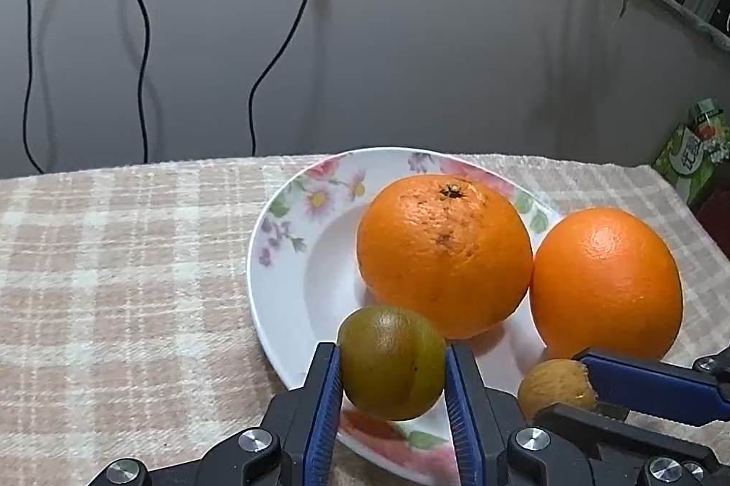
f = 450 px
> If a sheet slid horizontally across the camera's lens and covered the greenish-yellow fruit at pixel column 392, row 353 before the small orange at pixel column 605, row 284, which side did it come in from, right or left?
Left.
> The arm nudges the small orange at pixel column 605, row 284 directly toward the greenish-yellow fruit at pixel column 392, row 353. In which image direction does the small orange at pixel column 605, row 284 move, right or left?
Left.
